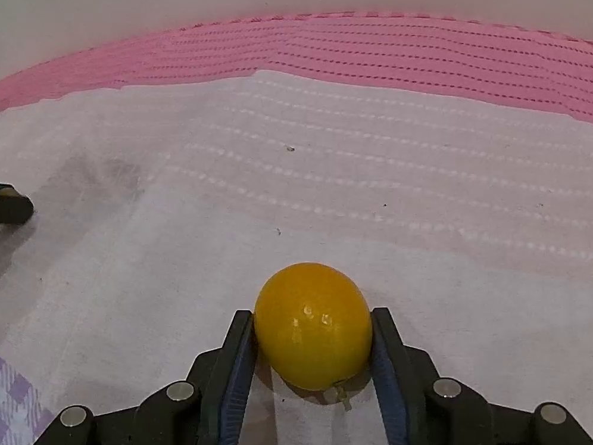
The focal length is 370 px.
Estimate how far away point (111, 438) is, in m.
0.061
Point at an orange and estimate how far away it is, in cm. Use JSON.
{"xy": [313, 321], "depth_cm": 9.5}
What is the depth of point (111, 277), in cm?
15.1
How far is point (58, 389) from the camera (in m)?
0.116
